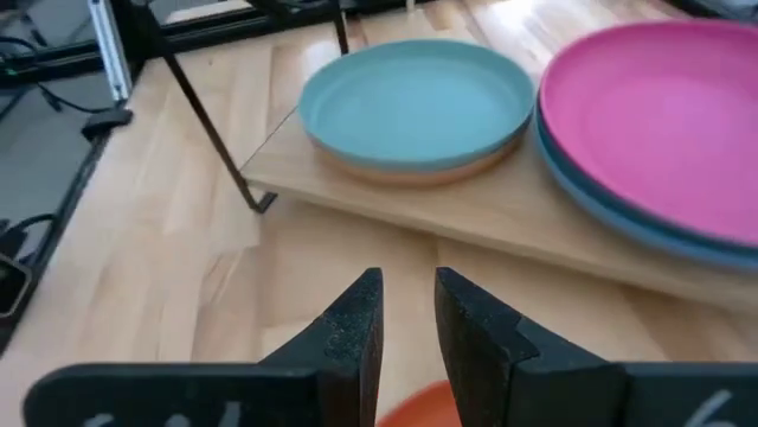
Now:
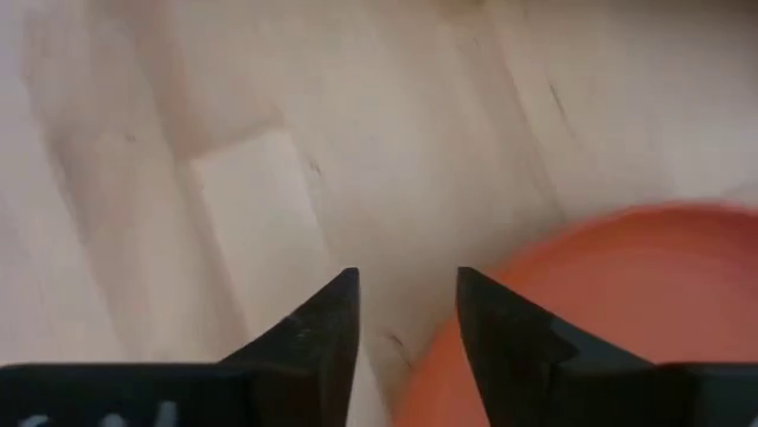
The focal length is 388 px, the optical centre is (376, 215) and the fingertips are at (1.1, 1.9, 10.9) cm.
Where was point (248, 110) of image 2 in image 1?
[304, 306]
